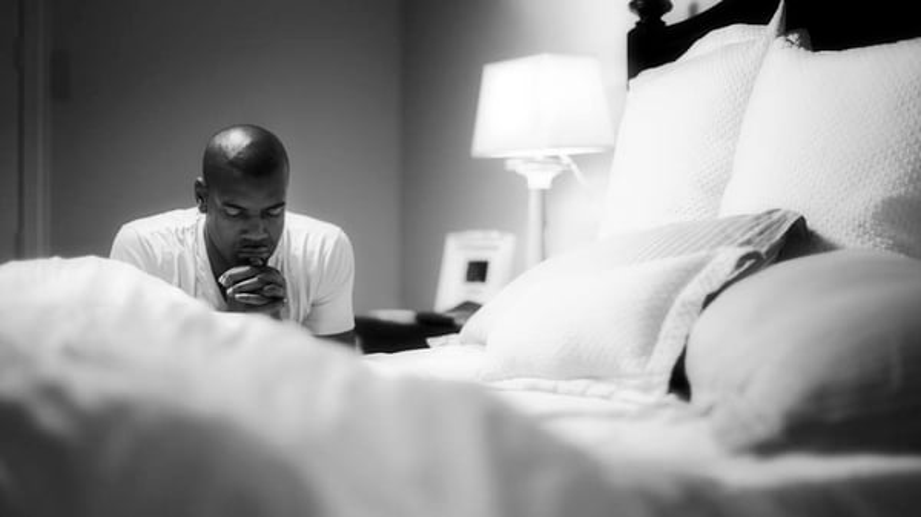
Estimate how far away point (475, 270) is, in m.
2.395
